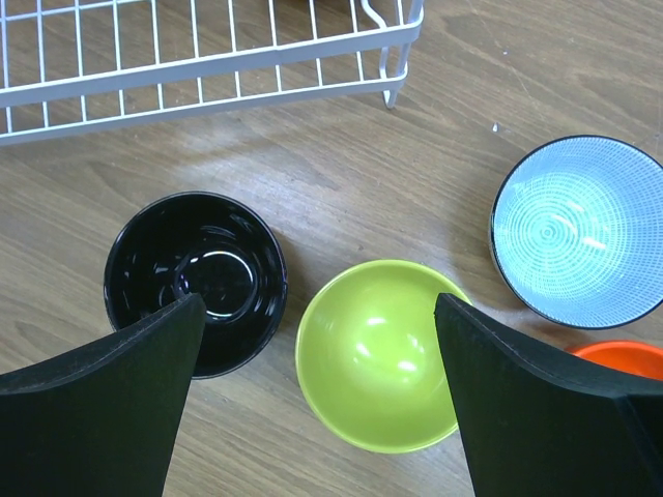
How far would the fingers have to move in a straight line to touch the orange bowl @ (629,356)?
I'd put it at 20.7 cm.
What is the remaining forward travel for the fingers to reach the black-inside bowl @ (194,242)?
Approx. 10.9 cm.
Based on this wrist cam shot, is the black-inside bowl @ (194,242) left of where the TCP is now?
yes
